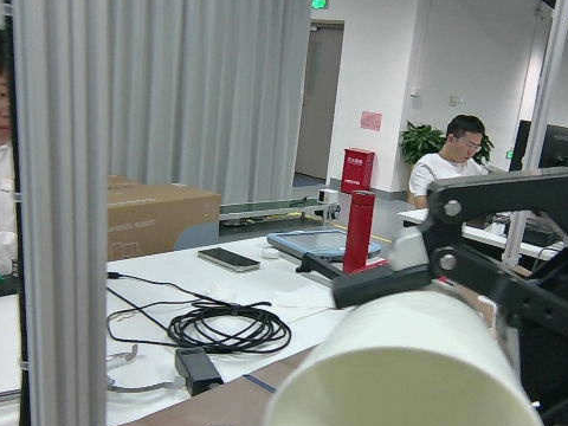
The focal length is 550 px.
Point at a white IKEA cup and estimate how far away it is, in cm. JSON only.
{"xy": [405, 424], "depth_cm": 20.3}
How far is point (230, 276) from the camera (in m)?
1.33
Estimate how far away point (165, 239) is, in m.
3.11
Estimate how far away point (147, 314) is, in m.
1.07
